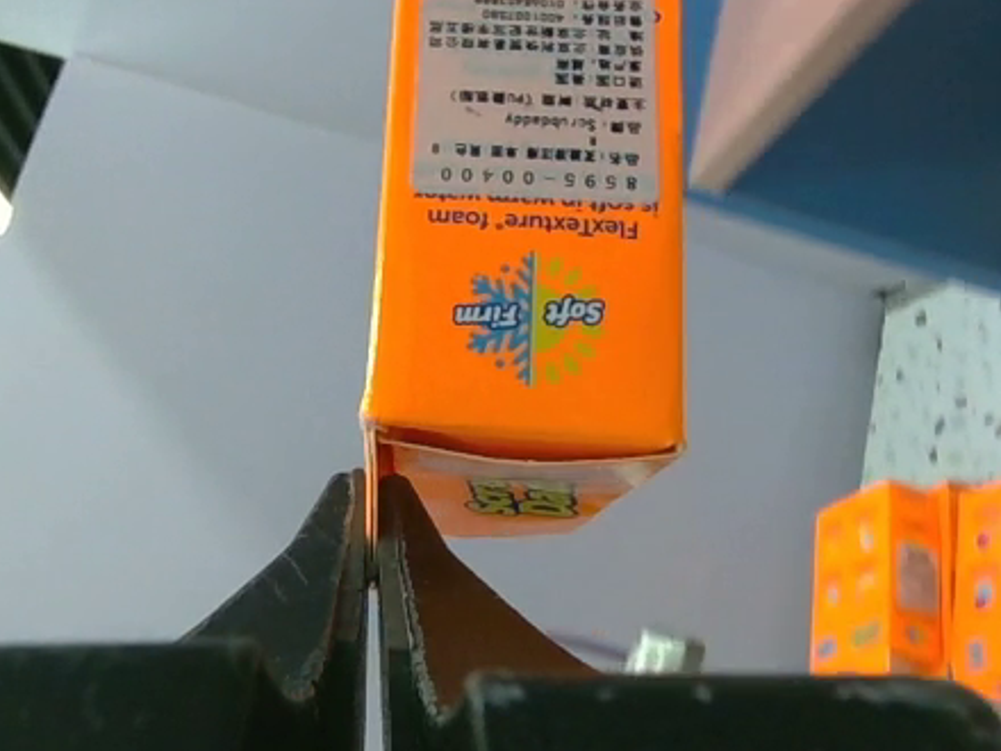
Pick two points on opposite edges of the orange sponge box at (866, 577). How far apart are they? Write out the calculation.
Real size ≈ 10.2 cm
Opposite edges: (815, 577), (940, 579)
Size in pixels = √((940 - 815)² + (579 - 577)²) = 125 px
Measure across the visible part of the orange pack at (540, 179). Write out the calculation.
Real size ≈ 4.0 cm
Opposite edges: (385, 179), (681, 179)
Size in pixels = 681 - 385 = 296 px
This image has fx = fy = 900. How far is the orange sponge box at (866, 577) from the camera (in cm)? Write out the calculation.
Distance = focal length · real size / size in pixels = 900 · 10.2 / 125 = 73.4 cm
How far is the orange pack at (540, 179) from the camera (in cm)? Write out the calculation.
Distance = focal length · real size / size in pixels = 900 · 4.0 / 296 = 12.2 cm
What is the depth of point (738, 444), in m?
0.931
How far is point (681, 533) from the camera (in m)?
0.906
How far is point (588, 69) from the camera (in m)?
0.125
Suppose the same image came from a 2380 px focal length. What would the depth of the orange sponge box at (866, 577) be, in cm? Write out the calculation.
Distance = focal length · real size / size in pixels = 2380 · 10.2 / 125 = 194.2 cm
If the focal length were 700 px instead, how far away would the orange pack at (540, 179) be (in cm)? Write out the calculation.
Distance = focal length · real size / size in pixels = 700 · 4.0 / 296 = 9.5 cm
